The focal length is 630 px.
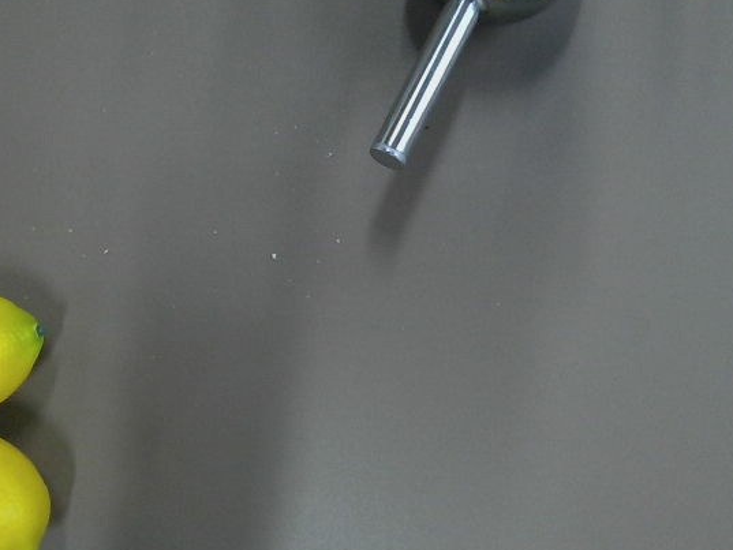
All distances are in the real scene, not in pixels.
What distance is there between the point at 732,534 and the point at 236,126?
0.358m

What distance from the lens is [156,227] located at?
362mm

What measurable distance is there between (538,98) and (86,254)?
27.5 centimetres

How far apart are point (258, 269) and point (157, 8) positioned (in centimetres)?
16.6

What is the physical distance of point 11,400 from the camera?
1.166 ft

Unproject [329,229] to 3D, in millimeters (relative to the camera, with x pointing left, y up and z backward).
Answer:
(21, 26, -362)

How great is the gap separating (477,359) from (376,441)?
0.073 meters

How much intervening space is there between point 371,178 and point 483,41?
10.2cm

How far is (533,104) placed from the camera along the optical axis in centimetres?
36.6

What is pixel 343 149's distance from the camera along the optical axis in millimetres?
365

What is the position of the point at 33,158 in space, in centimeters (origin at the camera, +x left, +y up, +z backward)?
(19.6, 6.8, -36.5)

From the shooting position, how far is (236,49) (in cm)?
36.9

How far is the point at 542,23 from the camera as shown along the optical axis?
36.8cm

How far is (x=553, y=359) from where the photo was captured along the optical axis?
1.170 ft

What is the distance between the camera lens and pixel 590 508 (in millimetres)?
351

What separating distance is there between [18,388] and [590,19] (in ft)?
1.284

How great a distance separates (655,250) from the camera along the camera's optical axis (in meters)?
0.360

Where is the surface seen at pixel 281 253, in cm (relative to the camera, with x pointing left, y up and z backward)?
(4.9, 1.3, -36.1)
